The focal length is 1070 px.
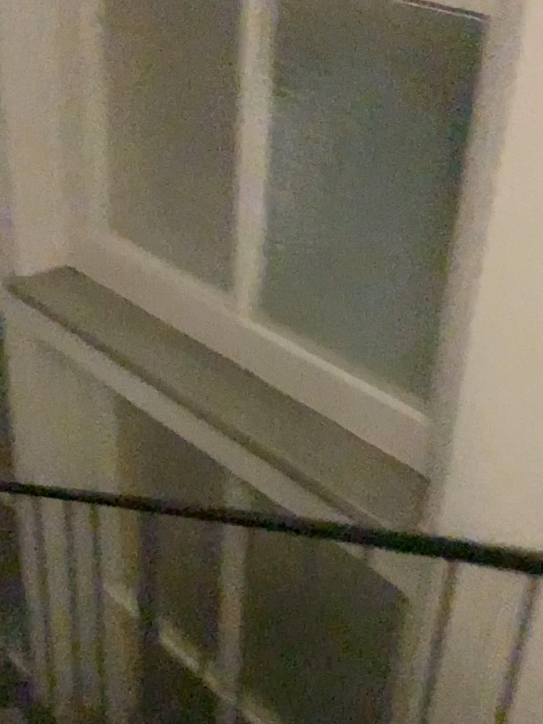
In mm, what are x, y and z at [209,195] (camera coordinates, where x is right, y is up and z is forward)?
(-153, 411, 2642)

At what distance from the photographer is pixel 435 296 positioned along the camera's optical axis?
2092 millimetres

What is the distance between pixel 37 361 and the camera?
3.45 m

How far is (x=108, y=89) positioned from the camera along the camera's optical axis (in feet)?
9.02

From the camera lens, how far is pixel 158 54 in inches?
100

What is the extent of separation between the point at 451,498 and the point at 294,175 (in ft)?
2.61

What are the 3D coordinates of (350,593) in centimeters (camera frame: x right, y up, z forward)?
(17, -49, 225)

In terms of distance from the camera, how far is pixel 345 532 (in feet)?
6.90

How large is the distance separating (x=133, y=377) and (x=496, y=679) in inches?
45.8

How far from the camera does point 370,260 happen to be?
224 centimetres

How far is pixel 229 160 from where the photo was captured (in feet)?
8.22

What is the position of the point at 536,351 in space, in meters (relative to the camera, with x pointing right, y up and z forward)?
(0.41, 0.02, 1.68)

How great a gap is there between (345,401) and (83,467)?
1269 mm

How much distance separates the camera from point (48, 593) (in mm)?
3736

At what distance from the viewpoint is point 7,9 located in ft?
8.92
